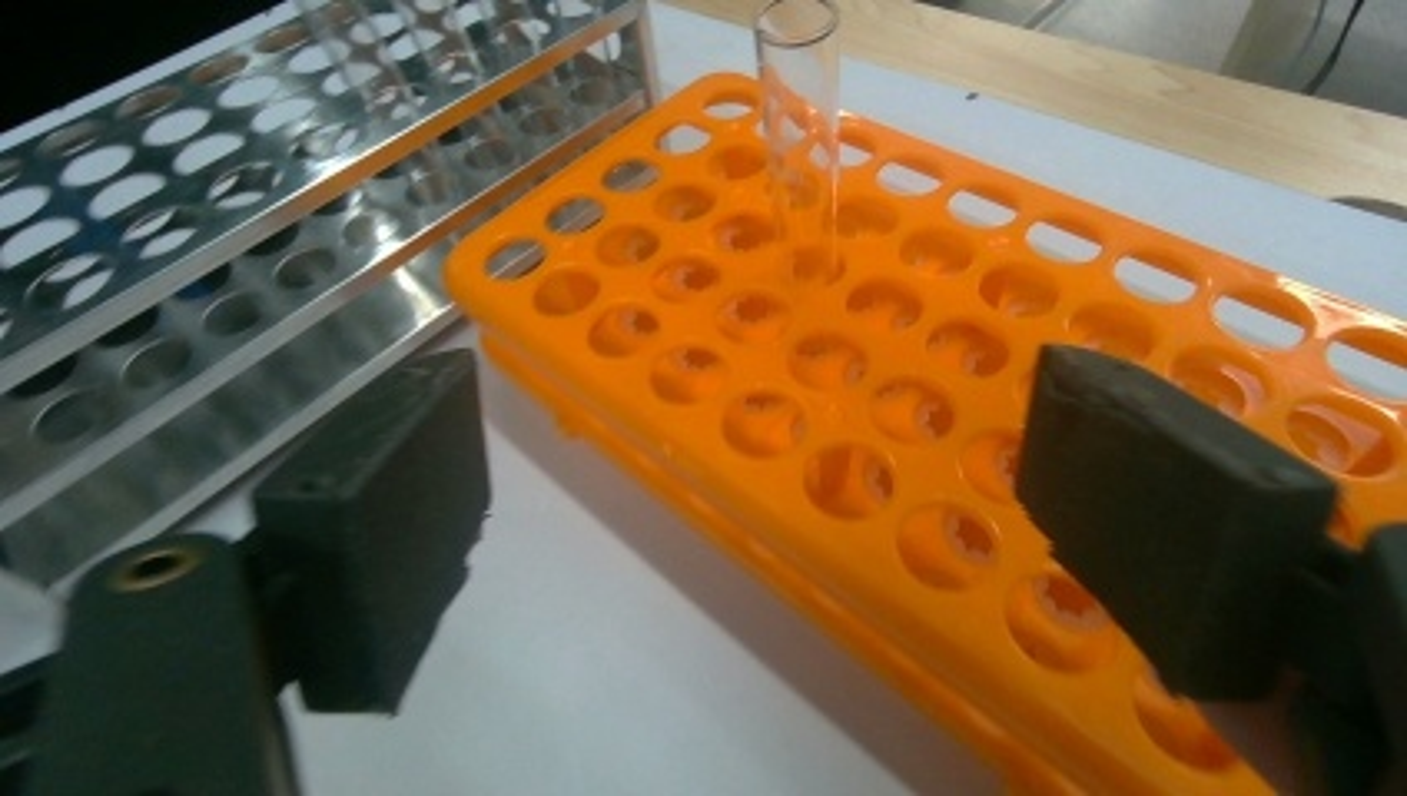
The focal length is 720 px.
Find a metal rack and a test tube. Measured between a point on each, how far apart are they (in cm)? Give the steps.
Metal rack: at (237, 213), depth ~ 18.3 cm
Test tube: at (808, 140), depth ~ 14.3 cm
Gap across the image ~ 14.0 cm
Depth gap = 18.3 - 14.3 = 4.0 cm
Distance = sqrt(gap across the image**2 + depth gap**2) = sqrt(14.0**2 + 4.0**2) = 14.6 cm
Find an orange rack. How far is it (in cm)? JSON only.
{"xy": [798, 393], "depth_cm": 15.9}
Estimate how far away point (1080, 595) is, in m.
0.127
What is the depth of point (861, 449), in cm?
15.0
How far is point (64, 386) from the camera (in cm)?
19.3
